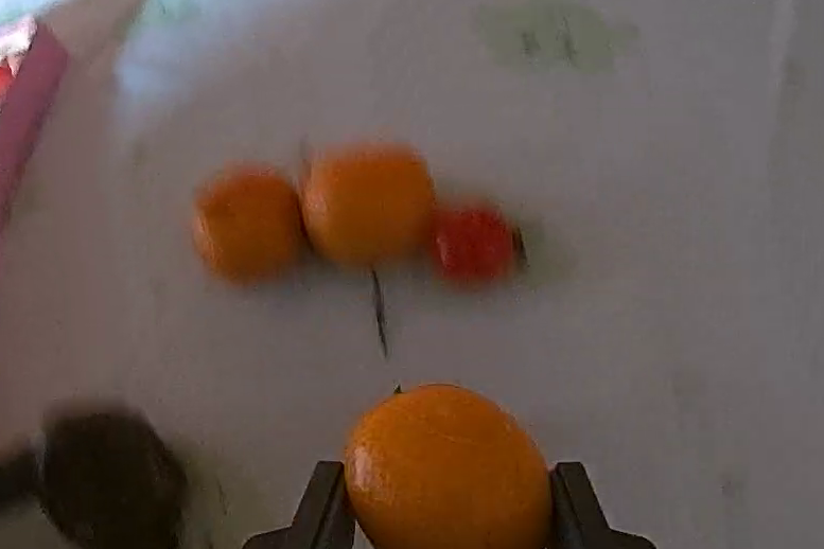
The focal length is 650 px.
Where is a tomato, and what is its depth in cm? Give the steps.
Position in the image: (475, 247)
Edges: (431, 244), (516, 244)
Apparent size = 516 - 431 = 85 px
Real size ≈ 2.5 cm
Depth = focal length * real size / apparent size = 650 * 2.5 / 85 = 19.1 cm
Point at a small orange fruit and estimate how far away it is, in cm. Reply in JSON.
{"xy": [246, 223], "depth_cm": 19.1}
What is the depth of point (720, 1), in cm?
22.6
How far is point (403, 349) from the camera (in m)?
0.198
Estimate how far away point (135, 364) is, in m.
0.215
